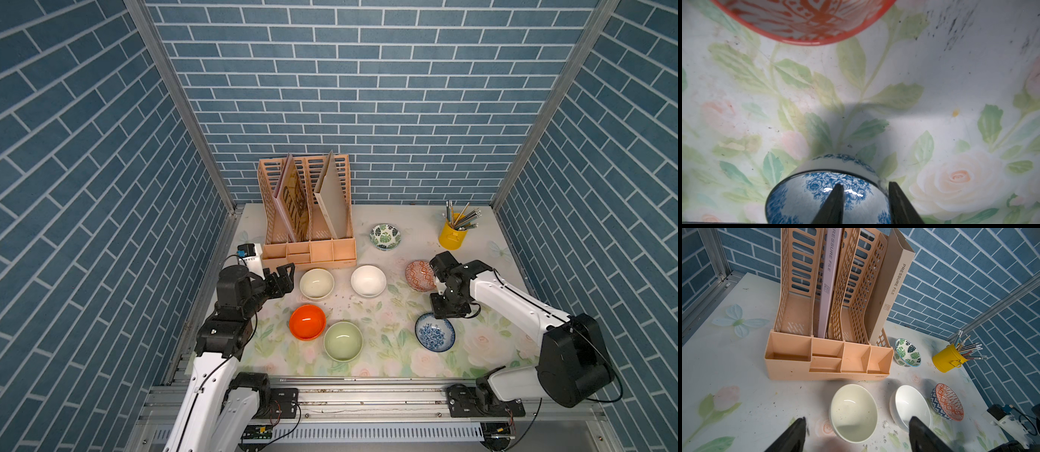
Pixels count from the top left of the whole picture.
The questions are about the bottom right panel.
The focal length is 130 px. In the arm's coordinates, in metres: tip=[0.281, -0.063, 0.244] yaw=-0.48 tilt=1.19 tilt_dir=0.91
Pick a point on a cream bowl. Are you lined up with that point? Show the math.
Cream bowl: at (853, 412)
Spot straight below the gripper: (811, 440)
Error right in the picture ≈ 0.092 m
Error up in the picture ≈ 0.059 m
Picture right, in the arm's axes = (cos(yaw), sin(yaw)) = (cos(-0.48), sin(-0.48)) = (0.887, -0.462)
Picture up, in the arm's axes = (-sin(yaw), cos(yaw)) = (0.462, 0.887)
Move = error right * picture right + error up * picture up = 0.092 * (0.887, -0.462) + 0.059 * (0.462, 0.887) = (0.109, 0.010) m
Goal = tip + move = (0.281, -0.063) + (0.109, 0.010) = (0.390, -0.053) m
Distance to move = sqrt(0.109^2 + 0.010^2) = 0.109 m
Lined up (within 0.02 m)? 0.109 >= 0.02, so no
